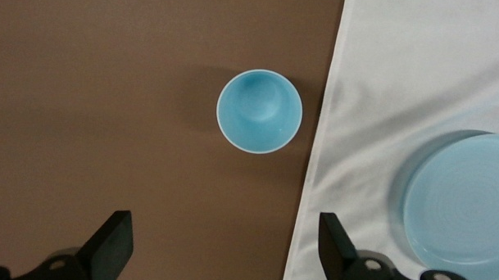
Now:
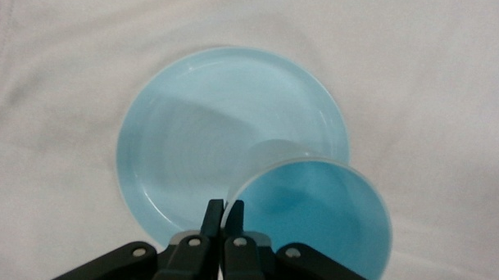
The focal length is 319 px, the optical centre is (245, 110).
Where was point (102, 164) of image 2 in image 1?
[380, 215]
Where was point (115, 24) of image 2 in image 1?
[389, 126]
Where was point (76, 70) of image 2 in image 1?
[364, 157]
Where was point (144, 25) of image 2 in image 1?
[408, 124]
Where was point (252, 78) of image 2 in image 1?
[481, 146]
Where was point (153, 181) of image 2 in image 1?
[417, 222]
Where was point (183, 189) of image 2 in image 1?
[436, 225]
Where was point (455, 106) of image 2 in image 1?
out of view
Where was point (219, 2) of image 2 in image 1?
[456, 102]
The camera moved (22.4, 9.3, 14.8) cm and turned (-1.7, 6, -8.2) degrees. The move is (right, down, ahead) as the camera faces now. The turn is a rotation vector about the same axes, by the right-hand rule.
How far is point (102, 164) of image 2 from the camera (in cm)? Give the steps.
Same point in image 1: (380, 215)
Lens distortion: small
Corrected for the turn = (380, 215) rotated by (1.7, -6, 8.2) degrees = (326, 216)
Disparity in x = 326 - 102 = 224 px
Pixels from centre = 326 - 245 = 81 px
Depth = (focal length * move right - pixels from centre * move ahead) / disparity = (319 * 22.4 - 81 * 14.8) / 224 = (7145.6 - 1198.8) / 224 = 5946.8 / 224 = 26.5 cm
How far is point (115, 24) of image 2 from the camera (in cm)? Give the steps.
Same point in image 1: (389, 126)
Lens distortion: small
Corrected for the turn = (389, 126) rotated by (1.7, -6, 8.2) degrees = (347, 133)
Disparity in x = 347 - 115 = 232 px
Pixels from centre = 347 - 245 = 102 px
Depth = (focal length * move right - pixels from centre * move ahead) / disparity = (319 * 22.4 - 102 * 14.8) / 232 = (7145.6 - 1509.6) / 232 = 5636 / 232 = 24.3 cm
